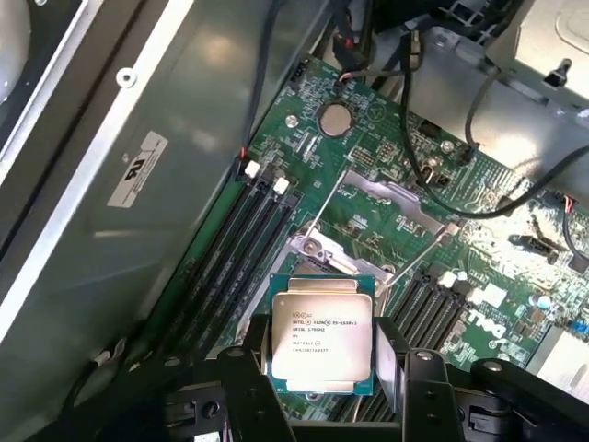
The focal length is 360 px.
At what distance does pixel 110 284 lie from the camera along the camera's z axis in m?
0.167

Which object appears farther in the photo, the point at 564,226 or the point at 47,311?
the point at 564,226

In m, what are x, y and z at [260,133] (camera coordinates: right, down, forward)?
(-0.022, -0.061, 0.238)

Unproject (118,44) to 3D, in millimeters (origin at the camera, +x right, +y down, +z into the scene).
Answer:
(-42, -44, 86)

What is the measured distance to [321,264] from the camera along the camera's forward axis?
23.2cm

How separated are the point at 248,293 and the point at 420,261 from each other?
0.371 ft

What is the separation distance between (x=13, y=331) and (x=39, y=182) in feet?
0.129

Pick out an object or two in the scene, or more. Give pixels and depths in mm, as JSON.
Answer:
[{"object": "cpu", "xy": [321, 336], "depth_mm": 140}, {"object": "open metal-framed socket", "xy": [342, 261], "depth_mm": 225}]

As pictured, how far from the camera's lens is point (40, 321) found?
0.419ft

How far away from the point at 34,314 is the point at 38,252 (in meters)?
0.048

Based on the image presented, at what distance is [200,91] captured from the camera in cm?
14.1

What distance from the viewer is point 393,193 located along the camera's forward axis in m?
0.234

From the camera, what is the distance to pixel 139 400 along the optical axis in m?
0.084

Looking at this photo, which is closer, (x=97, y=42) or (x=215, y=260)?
(x=97, y=42)

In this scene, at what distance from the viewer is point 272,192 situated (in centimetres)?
22.5

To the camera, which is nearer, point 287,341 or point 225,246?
point 287,341

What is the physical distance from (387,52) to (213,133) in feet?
0.489

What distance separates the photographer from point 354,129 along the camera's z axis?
235 millimetres
